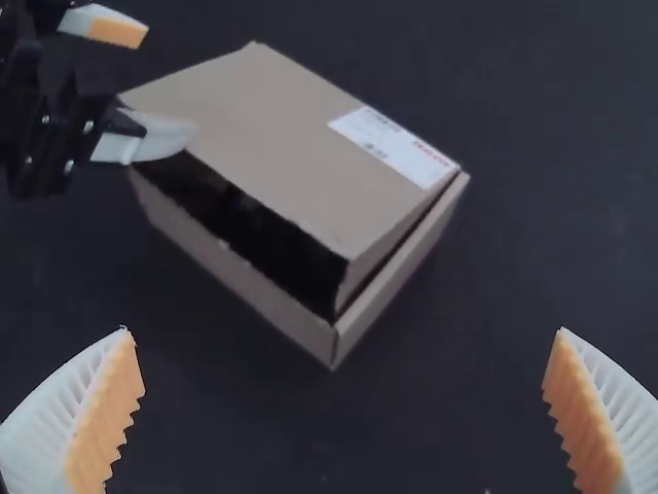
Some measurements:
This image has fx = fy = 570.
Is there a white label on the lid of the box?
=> Yes, there is.
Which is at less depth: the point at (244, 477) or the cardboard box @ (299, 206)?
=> The cardboard box @ (299, 206)
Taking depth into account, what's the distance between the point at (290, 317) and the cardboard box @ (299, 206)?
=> Approx. 3.5 inches
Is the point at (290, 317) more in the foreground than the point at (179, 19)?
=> Yes
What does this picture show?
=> It shows a robotic gripper at the lid of a partly open cardboard box on a dark surface, seen from between another gripper's fingers.
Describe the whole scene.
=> A brown cardboard box with a partly raised lid sits on a dark surface. A black robotic gripper with pale fingertips reaches in from the upper left and touches the lid. Two white and orange ridged fingers are visible at the lower left and lower right edges.
